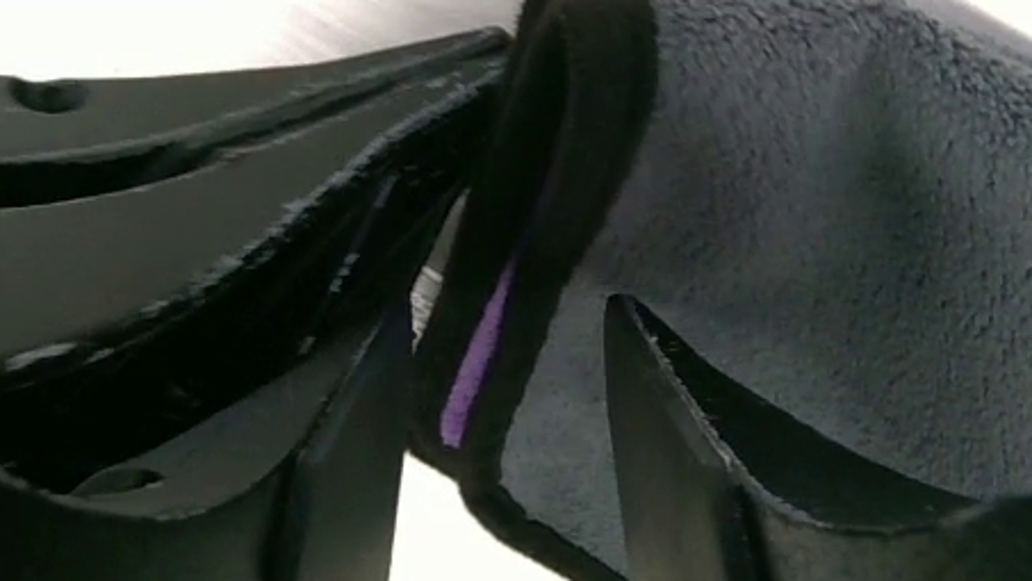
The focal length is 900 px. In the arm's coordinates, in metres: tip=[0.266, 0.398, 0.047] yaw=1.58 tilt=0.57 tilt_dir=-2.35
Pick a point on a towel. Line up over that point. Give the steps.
Towel: pixel (935, 238)
Where the gripper would land: (519, 299)
Gap right in the picture ≈ 0.061 m
Gap up in the picture ≈ 0.025 m
Picture right, in the arm's axes = (cos(yaw), sin(yaw)) = (cos(1.58), sin(1.58)) = (-0.009, 1.000)
Picture up, in the arm's axes = (-sin(yaw), cos(yaw)) = (-1.000, -0.009)
Move = gap right × picture right + gap up × picture up = 0.061 × (-0.009, 1.000) + 0.025 × (-1.000, -0.009) = (-0.026, 0.061) m
New position = tip + move = (0.266, 0.398) + (-0.026, 0.061) = (0.240, 0.459) m
Length of the move = √((-0.026)² + 0.061²) = 0.066 m
Lined up before the move (within 0.02 m)? 0.066 ≥ 0.02, so no
